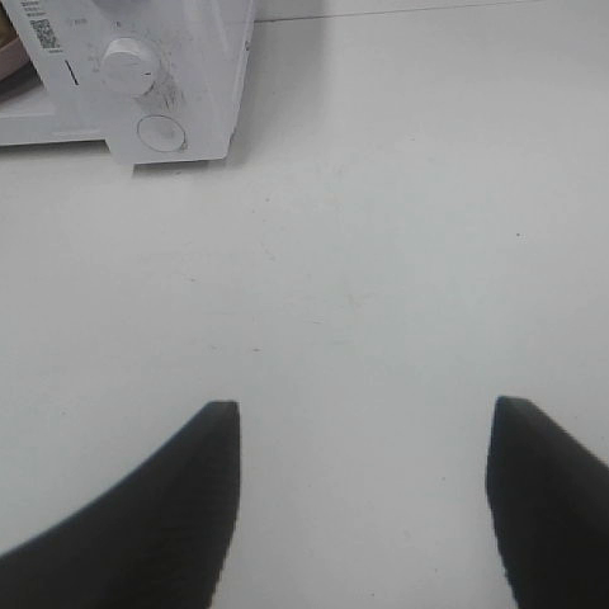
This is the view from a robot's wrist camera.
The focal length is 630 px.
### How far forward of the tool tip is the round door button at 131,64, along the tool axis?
36.0 centimeters more.

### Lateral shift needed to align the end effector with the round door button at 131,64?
Estimate: 15.1 centimeters left.

